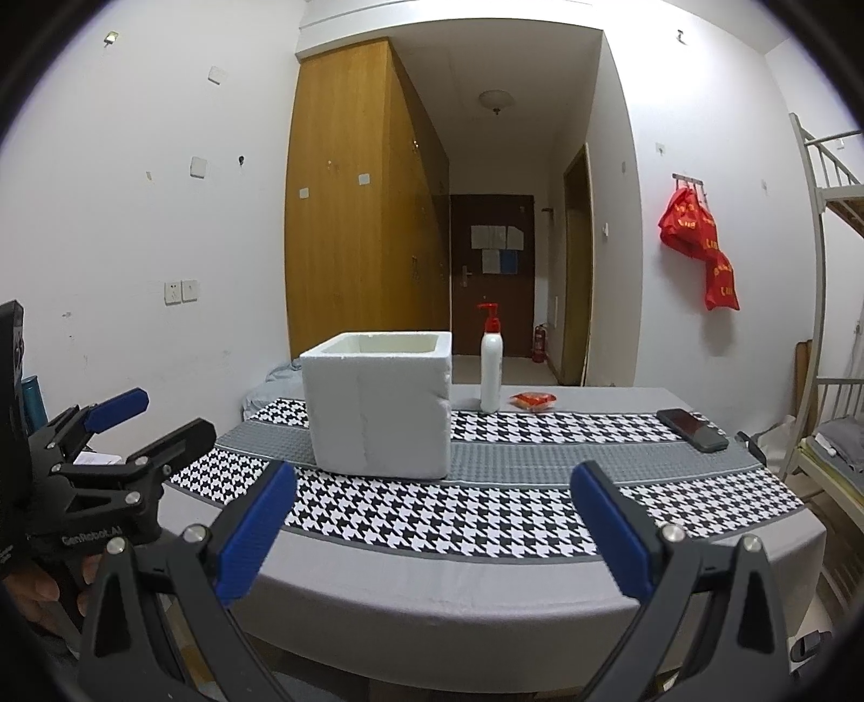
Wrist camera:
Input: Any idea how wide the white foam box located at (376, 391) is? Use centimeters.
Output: 17.5cm
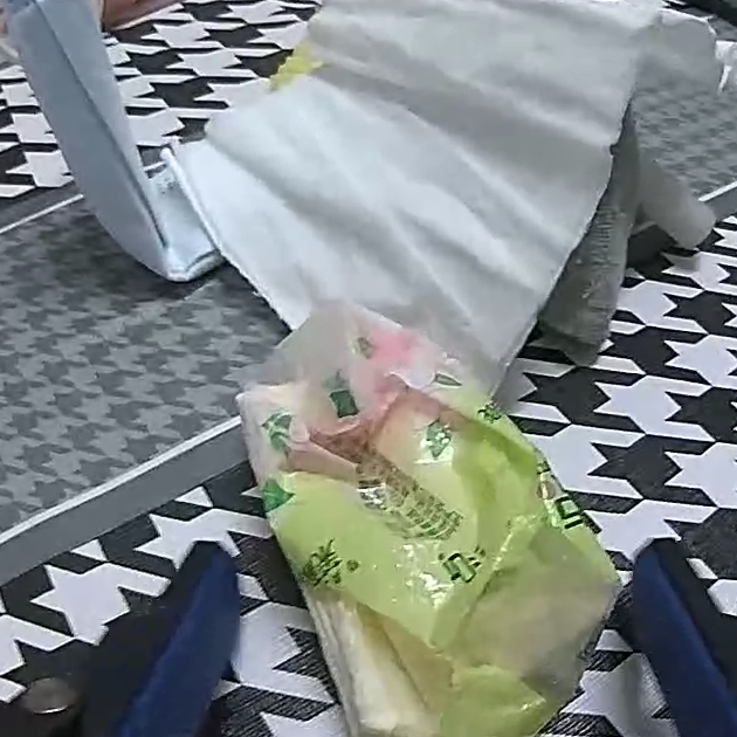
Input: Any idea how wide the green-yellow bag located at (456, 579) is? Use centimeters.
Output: 4.3cm
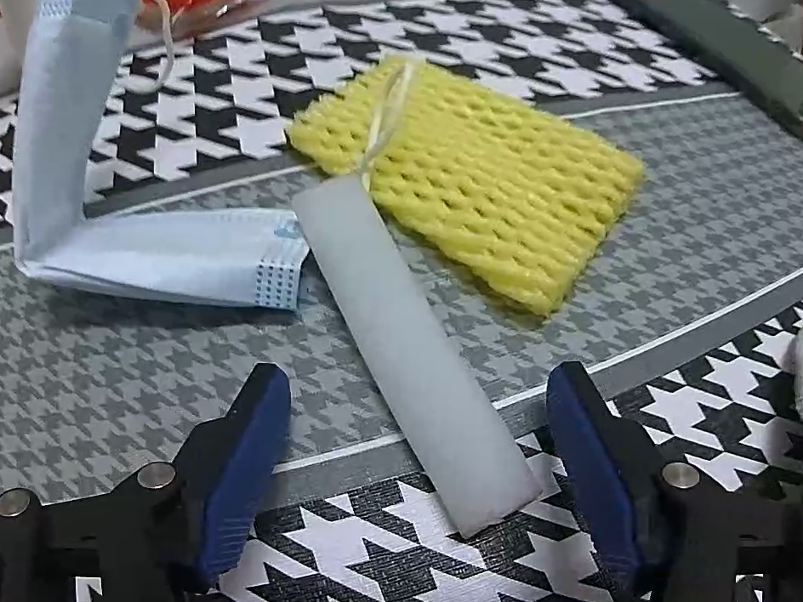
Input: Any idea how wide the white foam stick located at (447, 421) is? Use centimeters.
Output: 2.1cm
